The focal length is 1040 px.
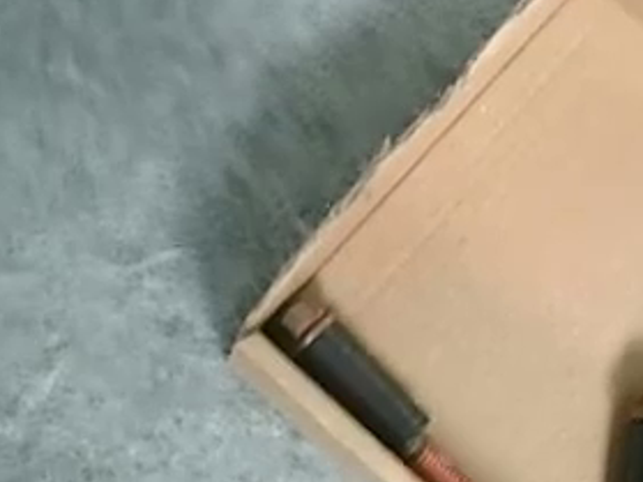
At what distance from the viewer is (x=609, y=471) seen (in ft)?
0.865

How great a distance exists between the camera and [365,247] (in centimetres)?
26.6

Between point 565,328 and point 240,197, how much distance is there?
0.089 m

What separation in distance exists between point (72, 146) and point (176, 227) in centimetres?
3.3

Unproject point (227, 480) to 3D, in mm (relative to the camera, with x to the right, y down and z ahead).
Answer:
(-23, 59, 252)

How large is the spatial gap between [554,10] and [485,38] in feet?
0.060

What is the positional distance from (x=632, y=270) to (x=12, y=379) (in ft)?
0.525

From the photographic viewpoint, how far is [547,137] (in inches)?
10.99

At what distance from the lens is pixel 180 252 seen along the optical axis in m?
0.262

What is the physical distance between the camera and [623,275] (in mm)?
275

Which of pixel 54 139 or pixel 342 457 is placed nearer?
pixel 342 457

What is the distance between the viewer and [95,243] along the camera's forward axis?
259 mm

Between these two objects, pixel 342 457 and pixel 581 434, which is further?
pixel 581 434

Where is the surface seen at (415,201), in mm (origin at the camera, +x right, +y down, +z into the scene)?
(24, -10, 271)

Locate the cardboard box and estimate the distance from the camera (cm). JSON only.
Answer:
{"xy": [448, 192], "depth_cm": 27.2}

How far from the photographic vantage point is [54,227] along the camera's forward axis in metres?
0.259

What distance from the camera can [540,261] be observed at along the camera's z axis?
272mm
